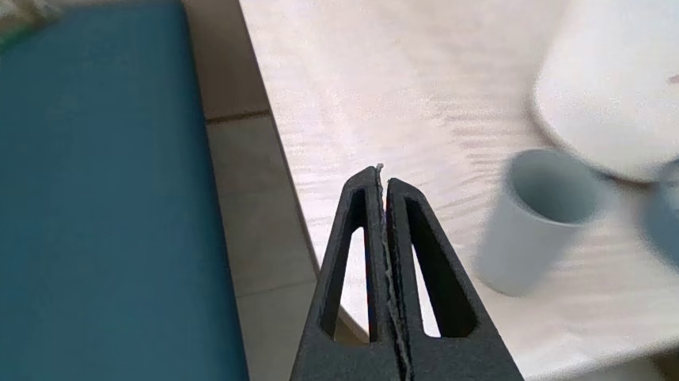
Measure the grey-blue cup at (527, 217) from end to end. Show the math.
Real span ≈ 12.8 cm
Endpoints: (478, 274), (578, 160)
Apparent span = √((578 - 478)² + (274 - 160)²) = 152 px
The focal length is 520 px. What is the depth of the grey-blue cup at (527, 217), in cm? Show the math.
Distance = focal length · real span / apparent span = 520 · 12.8 / 152 = 43.8 cm
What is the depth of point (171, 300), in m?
0.755
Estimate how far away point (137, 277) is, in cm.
77.4
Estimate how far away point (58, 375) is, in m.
0.674
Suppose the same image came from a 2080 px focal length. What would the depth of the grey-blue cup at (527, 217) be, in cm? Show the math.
Distance = focal length · real span / apparent span = 2080 · 12.8 / 152 = 175.2 cm
